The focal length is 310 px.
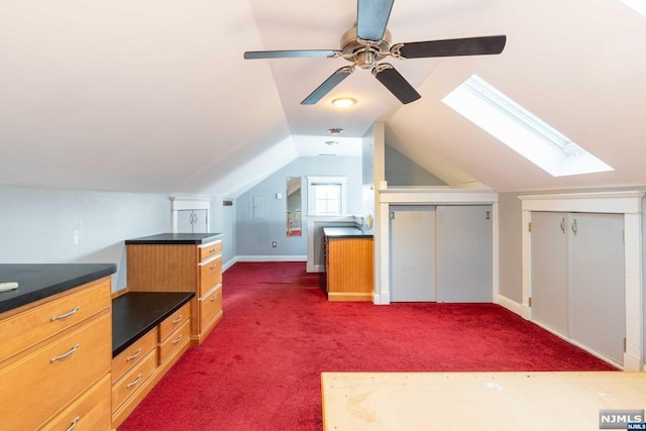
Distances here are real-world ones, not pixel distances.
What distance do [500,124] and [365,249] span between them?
6.81 ft

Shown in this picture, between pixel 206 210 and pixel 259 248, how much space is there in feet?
7.41

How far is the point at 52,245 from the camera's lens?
6.64 ft

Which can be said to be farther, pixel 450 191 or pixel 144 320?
pixel 450 191

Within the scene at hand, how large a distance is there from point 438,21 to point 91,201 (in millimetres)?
2783

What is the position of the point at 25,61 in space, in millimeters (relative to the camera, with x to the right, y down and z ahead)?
(-1114, -579, 1144)

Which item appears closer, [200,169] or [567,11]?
[567,11]

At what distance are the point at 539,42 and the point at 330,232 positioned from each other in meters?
3.23

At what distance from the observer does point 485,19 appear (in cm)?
181

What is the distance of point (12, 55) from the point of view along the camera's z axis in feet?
3.61

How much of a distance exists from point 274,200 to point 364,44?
221 inches

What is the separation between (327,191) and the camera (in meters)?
7.03

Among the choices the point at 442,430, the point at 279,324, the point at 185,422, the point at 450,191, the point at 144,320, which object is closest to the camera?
the point at 442,430

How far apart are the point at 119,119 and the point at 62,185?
0.75 metres

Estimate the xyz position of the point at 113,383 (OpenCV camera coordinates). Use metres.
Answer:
(-1.15, 0.92, 1.67)

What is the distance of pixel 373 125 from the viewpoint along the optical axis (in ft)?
12.8

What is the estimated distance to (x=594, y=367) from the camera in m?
2.30

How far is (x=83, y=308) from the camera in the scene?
130cm

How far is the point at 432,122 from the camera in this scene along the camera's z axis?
3.21 metres

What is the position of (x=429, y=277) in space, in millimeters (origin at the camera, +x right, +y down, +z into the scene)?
(1376, 796, 3943)

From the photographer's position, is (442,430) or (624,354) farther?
(624,354)

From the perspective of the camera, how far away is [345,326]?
3158mm

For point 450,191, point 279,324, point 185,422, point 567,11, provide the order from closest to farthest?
point 567,11, point 185,422, point 279,324, point 450,191
